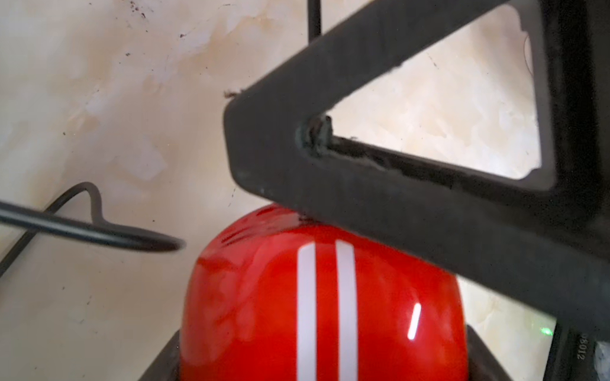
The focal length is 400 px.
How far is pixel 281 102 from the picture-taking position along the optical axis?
2.55 inches

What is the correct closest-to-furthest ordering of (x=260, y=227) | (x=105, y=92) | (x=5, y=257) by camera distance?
(x=260, y=227) < (x=5, y=257) < (x=105, y=92)

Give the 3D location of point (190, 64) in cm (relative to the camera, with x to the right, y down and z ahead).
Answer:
(-5.1, -5.4, 17.4)

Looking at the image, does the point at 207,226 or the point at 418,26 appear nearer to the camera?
the point at 418,26

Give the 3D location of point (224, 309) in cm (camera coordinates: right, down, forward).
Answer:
(-1.4, 1.8, 7.1)

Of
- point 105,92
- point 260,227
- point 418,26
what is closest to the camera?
point 418,26

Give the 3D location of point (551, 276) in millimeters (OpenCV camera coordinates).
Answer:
(32, 10, 53)

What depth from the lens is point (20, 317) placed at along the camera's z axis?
0.138 m

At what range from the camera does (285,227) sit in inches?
2.95

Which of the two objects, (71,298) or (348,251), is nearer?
(348,251)

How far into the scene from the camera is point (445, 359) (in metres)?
0.073

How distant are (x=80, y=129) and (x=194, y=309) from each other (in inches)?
4.32

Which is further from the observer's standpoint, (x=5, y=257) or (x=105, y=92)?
(x=105, y=92)

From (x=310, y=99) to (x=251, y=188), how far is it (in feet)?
0.062

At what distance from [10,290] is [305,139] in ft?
0.411

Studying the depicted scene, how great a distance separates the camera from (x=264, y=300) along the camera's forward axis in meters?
0.070

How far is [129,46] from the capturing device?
0.164m

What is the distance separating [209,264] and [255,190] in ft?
0.053

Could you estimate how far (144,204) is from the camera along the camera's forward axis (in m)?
0.158

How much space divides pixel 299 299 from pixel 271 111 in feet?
0.098

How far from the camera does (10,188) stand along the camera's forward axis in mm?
141

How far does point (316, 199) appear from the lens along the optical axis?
0.067 m

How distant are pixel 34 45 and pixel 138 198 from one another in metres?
0.068
